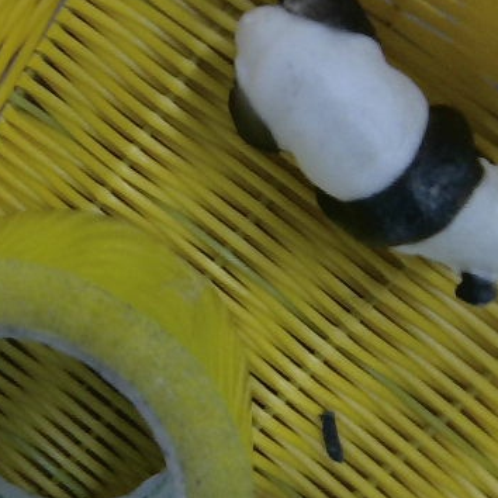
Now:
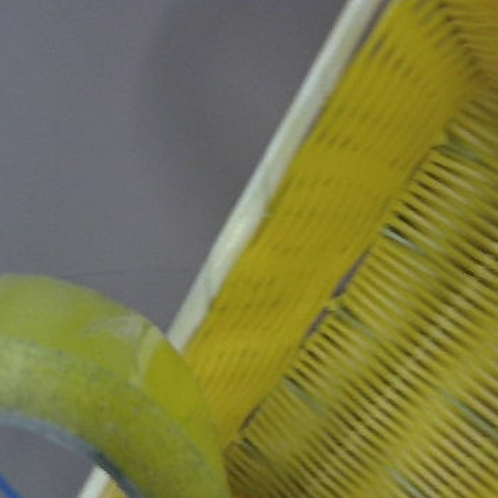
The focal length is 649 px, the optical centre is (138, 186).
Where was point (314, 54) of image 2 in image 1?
out of view
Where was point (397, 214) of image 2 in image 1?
[33, 73]
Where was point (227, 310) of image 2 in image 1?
out of view
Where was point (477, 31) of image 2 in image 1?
out of view
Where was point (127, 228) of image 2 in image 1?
out of view
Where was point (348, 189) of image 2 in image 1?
out of view
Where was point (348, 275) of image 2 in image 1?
out of view
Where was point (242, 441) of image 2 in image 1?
out of view
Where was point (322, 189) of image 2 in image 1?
out of view
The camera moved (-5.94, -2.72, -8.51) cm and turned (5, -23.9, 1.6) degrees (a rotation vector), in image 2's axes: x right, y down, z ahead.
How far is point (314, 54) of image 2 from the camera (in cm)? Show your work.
Match in image 1: out of view, so can't triangulate
Depth ≈ 28.0 cm
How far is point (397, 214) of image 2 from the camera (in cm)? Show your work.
Match in image 1: (33, 73)
Lens distortion: small
With the camera's turn undone = (33, 73) rotated by (-5, 23.9, -1.6) degrees = (306, 129)
Shift in x = 306 - 397 = -91 px
Pixels from centre = 306 - 138 = 168 px
Depth = (focal length · move right - pixels from centre · move ahead) / shift = (649 · (-5.94) - 168 · (-8.51)) / (-91) = (-3855.06 - (-1429.68)) / (-91) = -2425.38 / (-91) = 26.7 cm
